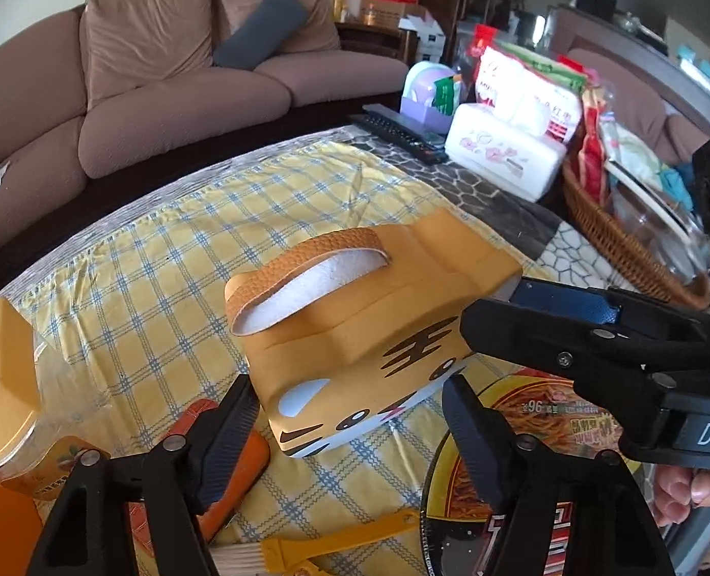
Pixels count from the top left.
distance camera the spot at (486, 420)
8.0 centimeters.
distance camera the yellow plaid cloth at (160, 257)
24.8 centimeters.
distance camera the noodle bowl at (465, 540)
9.9 centimeters.
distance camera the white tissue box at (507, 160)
36.6 centimeters.
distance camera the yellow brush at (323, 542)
12.7 centimeters.
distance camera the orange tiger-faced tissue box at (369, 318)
10.4 centimeters.
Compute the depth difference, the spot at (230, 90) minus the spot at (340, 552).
56.4 centimeters.
